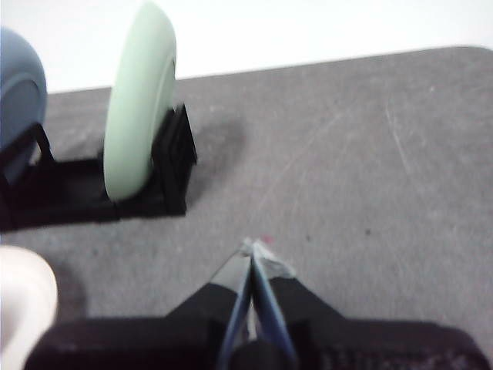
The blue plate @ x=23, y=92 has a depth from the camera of 359 mm.
